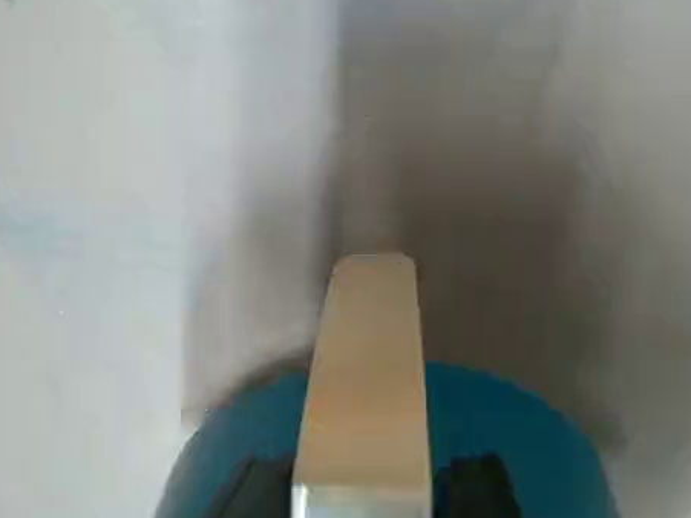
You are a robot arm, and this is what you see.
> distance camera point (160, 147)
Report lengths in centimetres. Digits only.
23.1
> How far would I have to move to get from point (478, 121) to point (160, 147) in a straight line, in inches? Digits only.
4.7
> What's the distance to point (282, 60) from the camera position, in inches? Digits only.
8.4
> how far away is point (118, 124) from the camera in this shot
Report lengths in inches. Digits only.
9.0
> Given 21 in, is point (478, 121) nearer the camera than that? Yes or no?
yes
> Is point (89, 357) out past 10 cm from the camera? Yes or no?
yes
